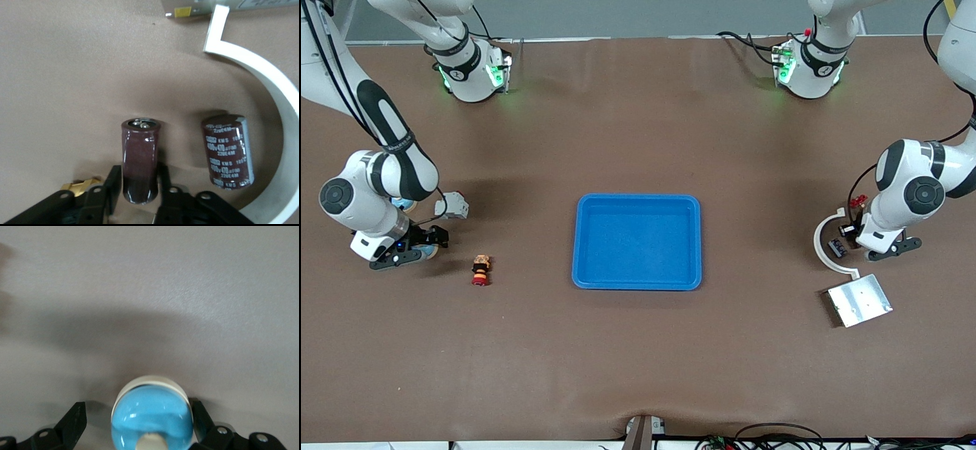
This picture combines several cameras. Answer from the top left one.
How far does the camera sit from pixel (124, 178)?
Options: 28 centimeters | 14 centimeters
14 centimeters
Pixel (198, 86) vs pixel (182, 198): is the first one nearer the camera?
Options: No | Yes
No
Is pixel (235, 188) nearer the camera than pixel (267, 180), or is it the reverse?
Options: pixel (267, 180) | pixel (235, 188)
pixel (235, 188)
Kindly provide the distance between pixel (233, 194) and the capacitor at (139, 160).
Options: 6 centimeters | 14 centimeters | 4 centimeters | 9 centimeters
9 centimeters
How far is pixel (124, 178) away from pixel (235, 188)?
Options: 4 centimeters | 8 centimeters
8 centimeters
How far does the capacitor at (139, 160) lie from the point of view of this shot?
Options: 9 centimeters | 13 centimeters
13 centimeters
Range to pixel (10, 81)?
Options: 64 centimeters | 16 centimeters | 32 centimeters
16 centimeters
